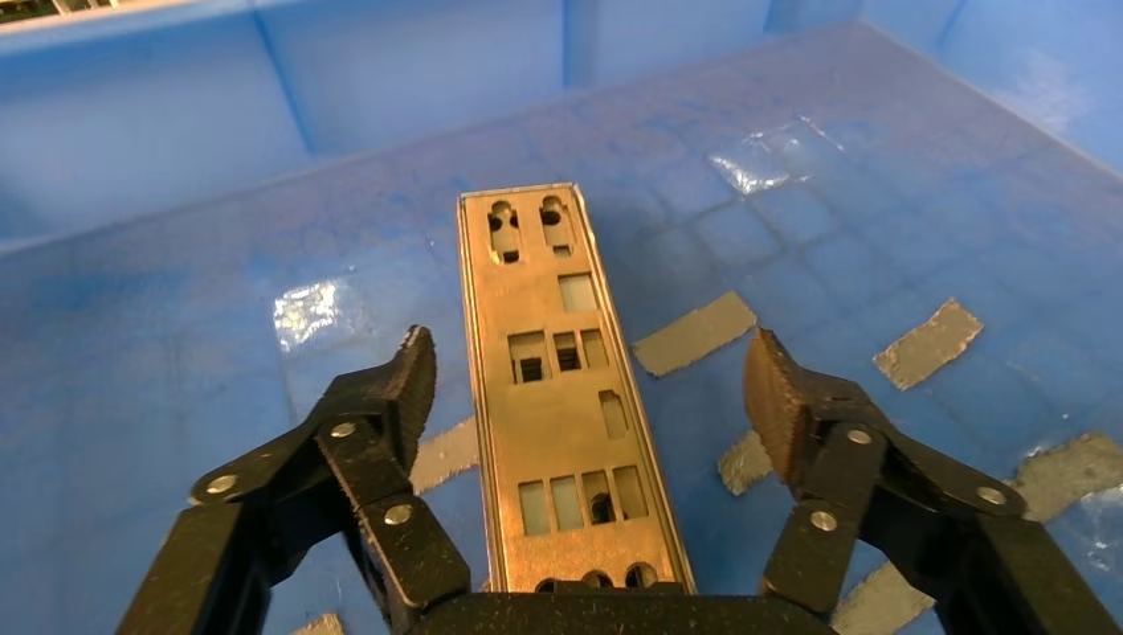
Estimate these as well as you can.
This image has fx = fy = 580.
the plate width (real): 0.046 m
